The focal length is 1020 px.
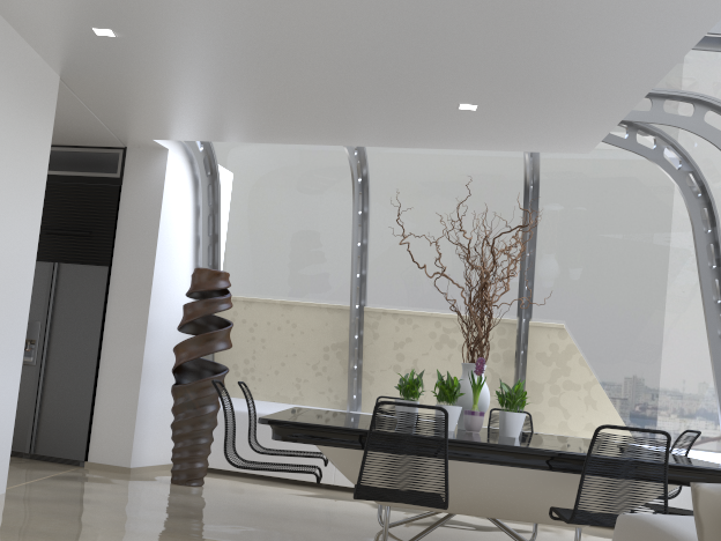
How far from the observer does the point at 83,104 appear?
7.85 meters

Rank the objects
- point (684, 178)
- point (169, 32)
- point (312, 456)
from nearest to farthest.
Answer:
point (169, 32) < point (312, 456) < point (684, 178)

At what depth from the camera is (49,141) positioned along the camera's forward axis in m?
7.02

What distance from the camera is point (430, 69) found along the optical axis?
6.23 meters

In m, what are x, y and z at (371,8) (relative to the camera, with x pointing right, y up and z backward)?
(0.05, 1.35, -5.32)

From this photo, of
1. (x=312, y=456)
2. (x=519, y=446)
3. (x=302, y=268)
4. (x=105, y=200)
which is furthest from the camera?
(x=302, y=268)

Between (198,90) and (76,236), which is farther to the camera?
(76,236)

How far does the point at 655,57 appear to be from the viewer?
223 inches

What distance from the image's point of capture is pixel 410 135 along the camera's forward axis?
7.85m

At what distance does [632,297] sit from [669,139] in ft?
4.89

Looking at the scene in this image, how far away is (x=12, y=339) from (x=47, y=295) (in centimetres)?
264

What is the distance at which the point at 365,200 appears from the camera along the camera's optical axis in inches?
378

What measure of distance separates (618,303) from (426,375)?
1.86 metres

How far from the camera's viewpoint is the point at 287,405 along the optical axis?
9850mm

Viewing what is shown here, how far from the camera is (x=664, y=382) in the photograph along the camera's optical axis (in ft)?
30.1

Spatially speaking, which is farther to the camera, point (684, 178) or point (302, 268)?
point (302, 268)

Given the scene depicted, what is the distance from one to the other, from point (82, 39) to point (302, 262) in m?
4.05

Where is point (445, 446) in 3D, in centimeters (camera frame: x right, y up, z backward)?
(39, -81, -473)

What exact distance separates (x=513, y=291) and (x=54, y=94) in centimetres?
446

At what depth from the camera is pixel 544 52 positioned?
575 cm

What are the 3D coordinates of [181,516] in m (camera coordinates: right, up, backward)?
(-1.17, -1.62, -6.66)

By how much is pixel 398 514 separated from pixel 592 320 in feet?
8.50

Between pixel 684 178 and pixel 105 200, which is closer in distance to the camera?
pixel 684 178
